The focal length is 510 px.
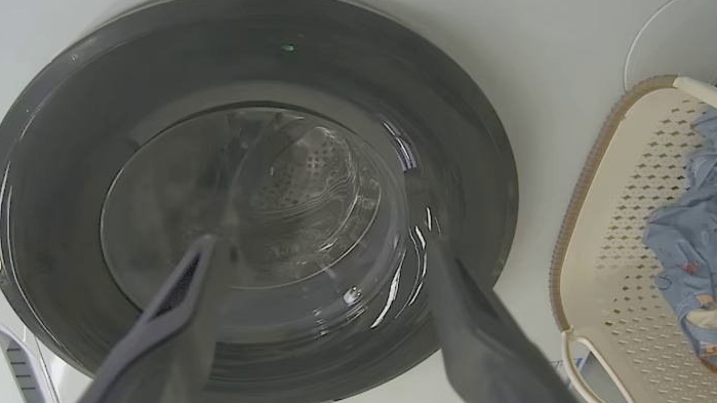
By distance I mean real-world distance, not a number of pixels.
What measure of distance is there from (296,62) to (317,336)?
12.72 inches

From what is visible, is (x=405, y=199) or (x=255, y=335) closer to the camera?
(x=405, y=199)

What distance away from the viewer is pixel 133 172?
1.381 feet

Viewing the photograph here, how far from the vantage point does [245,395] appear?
0.562 meters

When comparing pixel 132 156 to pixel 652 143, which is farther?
pixel 652 143

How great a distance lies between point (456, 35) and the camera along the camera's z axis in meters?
0.411

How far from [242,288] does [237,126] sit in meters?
0.200

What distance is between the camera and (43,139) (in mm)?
346

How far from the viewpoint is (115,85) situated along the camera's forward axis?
0.336 meters

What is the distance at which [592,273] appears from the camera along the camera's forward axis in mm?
564

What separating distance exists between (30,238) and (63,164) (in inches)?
3.10

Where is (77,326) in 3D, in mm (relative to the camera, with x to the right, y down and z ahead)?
(-268, 120, 461)

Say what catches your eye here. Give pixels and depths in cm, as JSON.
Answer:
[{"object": "door", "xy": [68, 137], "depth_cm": 35.5}]

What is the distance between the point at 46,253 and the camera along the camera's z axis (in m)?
0.411

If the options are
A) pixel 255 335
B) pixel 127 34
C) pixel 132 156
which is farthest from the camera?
pixel 255 335

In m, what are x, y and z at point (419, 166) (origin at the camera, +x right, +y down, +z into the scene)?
(0.050, -0.029, 0.440)

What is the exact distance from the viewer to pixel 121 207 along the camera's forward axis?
1.441 ft

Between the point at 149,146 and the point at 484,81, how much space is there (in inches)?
11.43
